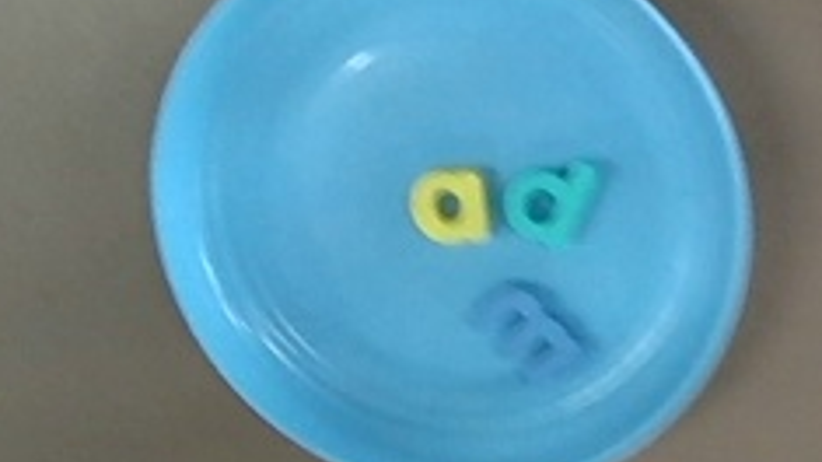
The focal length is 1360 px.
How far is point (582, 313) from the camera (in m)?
0.469
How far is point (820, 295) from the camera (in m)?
0.461
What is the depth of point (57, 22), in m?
0.459
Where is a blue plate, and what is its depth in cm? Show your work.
Position in the image: (407, 47)
Edge pixels: (253, 404), (649, 8)
Apparent span = √((649 - 253)² + (404 - 8)²) = 560 px
Real span ≈ 19.4 cm
Depth = focal length · real span / apparent span = 1360 · 19.4 / 560 = 47.1 cm
